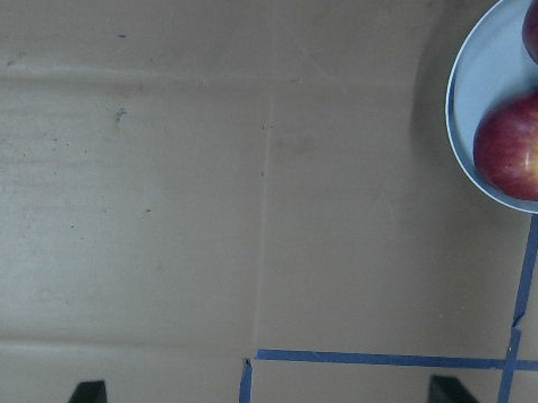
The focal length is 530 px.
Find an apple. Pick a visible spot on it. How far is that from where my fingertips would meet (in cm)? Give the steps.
Where the fingertips would meet: pixel (264, 392), depth ≈ 16.0 cm
Apple: pixel (529, 149), depth ≈ 35.9 cm
Forward = object depth - fingertip depth = 35.9 - 16.0 = 19.9 cm
Right of the fingertips ≈ 19.6 cm
Down from the fingertips ≈ -9.4 cm
Straight-line distance = √(forward² + right² + down²) = √(19.9² + 19.6² + (-9.4)²) = 29.5 cm
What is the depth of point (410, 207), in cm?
43.8
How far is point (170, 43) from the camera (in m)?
0.410
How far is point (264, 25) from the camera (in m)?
0.407
